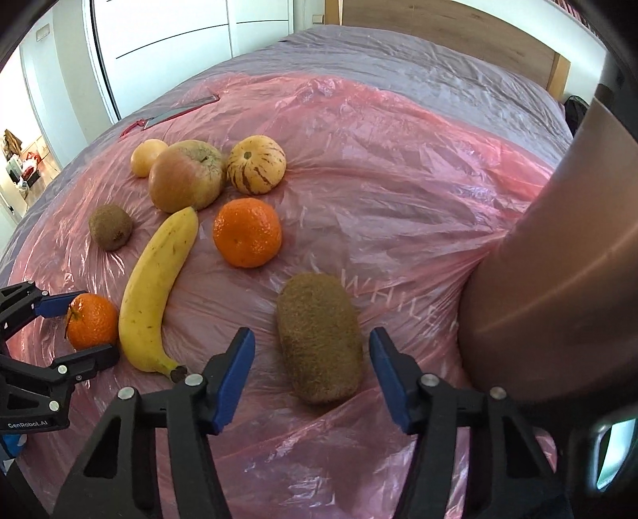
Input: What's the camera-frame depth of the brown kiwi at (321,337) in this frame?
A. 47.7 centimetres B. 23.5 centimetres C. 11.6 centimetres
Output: C
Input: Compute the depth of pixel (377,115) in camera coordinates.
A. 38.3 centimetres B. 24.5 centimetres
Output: B
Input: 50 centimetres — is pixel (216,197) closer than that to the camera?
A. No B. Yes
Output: B
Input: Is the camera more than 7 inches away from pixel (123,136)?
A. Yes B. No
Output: A
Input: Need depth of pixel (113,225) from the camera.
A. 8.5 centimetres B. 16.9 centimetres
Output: B
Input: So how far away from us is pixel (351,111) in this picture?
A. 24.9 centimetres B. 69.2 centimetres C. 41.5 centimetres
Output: A
